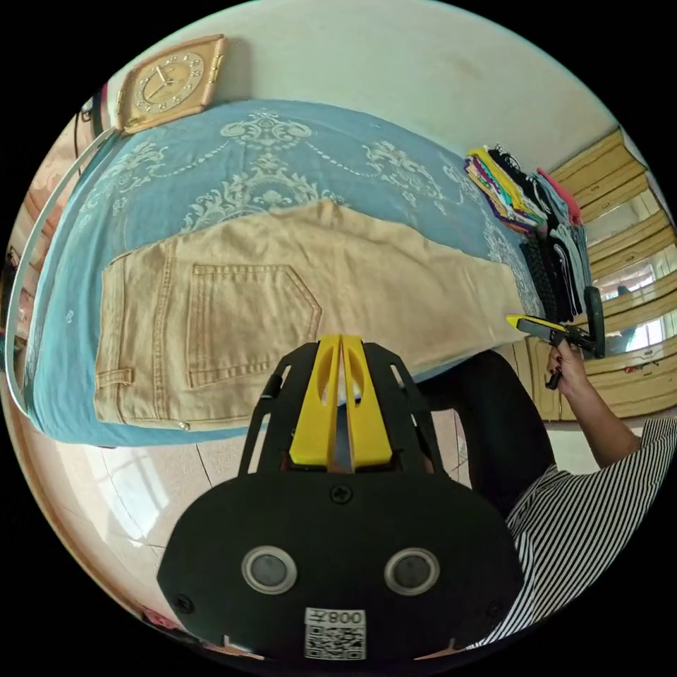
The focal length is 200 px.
1. Estimate how far from the lens the spot at column 214, row 472 is.
(A) 1.09m
(B) 0.51m
A
2. which is nearer, the spot at column 426, row 298 or the spot at column 298, row 270
(A) the spot at column 426, row 298
(B) the spot at column 298, row 270
B
3. Which would the camera see as farther away: the spot at column 333, row 191 or the spot at column 197, row 466?
(A) the spot at column 333, row 191
(B) the spot at column 197, row 466
B
4. The spot at column 475, row 437 is how far from the camera?
(A) 0.66m
(B) 0.32m
A
5. What's the z-distance of the spot at column 232, row 304 from the camera?
(A) 0.54m
(B) 0.38m
B
6. The spot at column 197, row 466 to the spot at column 298, row 270, how far?
(A) 2.51m
(B) 4.05m
(C) 1.56m
C
